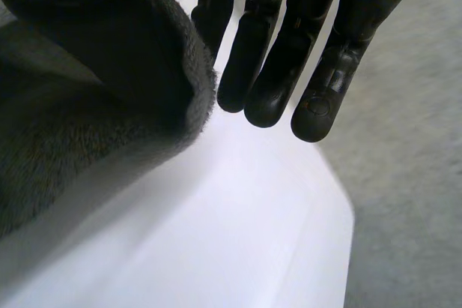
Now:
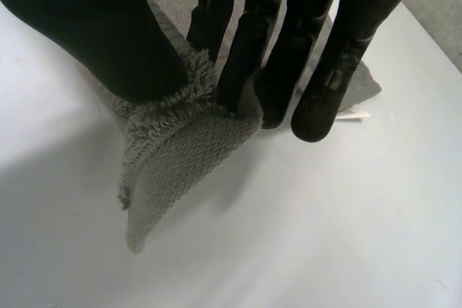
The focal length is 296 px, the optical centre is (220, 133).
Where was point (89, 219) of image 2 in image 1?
out of view
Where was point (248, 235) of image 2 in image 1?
out of view
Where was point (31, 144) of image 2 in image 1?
out of view
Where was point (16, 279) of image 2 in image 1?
out of view
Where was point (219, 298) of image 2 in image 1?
out of view
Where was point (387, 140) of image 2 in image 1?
[206, 203]
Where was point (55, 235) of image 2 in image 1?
out of view
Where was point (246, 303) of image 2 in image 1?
out of view
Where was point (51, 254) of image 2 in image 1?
out of view
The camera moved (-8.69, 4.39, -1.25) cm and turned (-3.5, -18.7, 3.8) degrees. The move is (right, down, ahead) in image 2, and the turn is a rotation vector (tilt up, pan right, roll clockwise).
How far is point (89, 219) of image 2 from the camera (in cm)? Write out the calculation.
Same point in image 1: out of view, so can't triangulate
Depth ≈ 15.0 cm
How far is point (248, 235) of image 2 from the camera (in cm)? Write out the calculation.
Same point in image 1: out of view, so can't triangulate
Depth ≈ 18.6 cm
